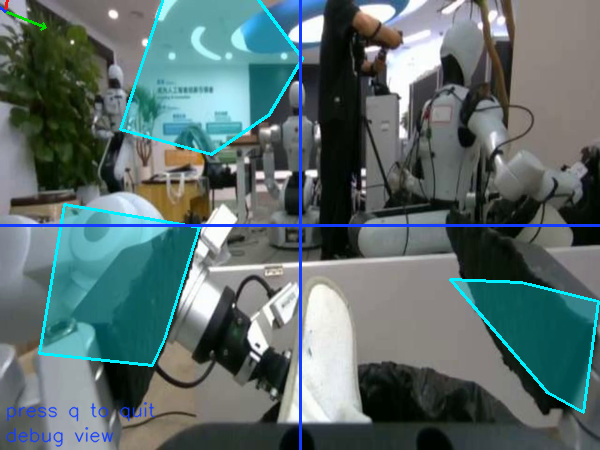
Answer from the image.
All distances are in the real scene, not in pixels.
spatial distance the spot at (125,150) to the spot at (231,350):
3.54 metres.
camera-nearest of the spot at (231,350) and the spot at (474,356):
The spot at (231,350).
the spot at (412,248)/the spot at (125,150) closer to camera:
The spot at (412,248).
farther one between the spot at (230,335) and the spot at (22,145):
The spot at (22,145).
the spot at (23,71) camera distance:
2.66 metres.
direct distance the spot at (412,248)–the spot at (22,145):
3.25 metres.
